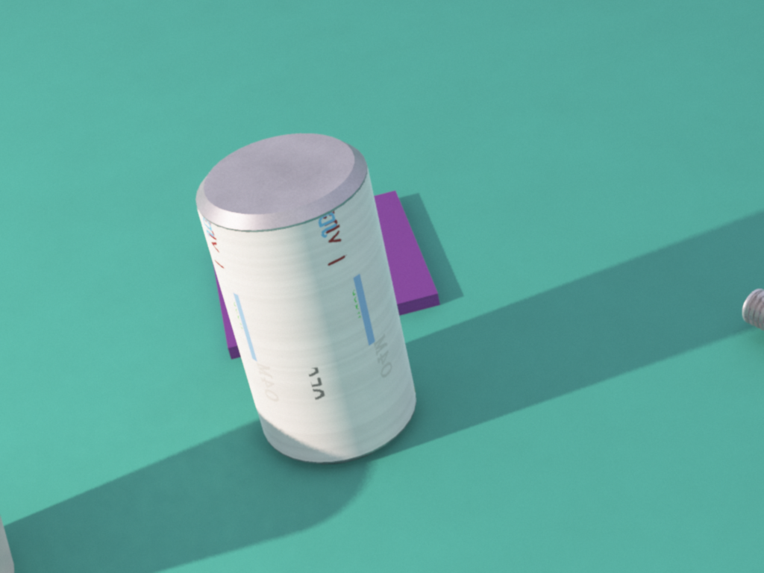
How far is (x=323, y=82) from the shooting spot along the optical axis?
0.867 meters

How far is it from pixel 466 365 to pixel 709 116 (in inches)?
9.08

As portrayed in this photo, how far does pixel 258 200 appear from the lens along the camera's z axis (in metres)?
0.518

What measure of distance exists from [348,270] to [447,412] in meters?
0.096

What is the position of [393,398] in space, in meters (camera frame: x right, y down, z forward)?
(0.005, 0.045, 0.570)

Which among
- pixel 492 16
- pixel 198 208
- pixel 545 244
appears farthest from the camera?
pixel 492 16

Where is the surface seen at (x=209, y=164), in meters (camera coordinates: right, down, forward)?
(-0.098, -0.069, 0.806)

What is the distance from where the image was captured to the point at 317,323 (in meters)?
0.533

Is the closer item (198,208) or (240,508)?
(198,208)

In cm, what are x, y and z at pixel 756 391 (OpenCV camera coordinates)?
(15.0, 4.2, 56.9)

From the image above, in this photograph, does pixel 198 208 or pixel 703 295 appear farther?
pixel 703 295

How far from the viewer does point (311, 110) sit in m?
0.839

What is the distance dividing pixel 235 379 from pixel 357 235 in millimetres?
139

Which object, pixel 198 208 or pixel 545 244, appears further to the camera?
pixel 545 244

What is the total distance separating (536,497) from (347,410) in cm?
8.1

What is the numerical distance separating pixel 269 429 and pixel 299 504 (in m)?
0.035

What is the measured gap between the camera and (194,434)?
0.610 meters

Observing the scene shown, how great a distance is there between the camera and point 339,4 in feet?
3.146

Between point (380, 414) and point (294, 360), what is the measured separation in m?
0.047

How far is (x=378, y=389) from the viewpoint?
561mm

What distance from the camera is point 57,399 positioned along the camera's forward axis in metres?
0.648

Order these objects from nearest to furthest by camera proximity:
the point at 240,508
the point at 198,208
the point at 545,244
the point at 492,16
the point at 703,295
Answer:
the point at 198,208 < the point at 240,508 < the point at 703,295 < the point at 545,244 < the point at 492,16

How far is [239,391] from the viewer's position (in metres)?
0.629
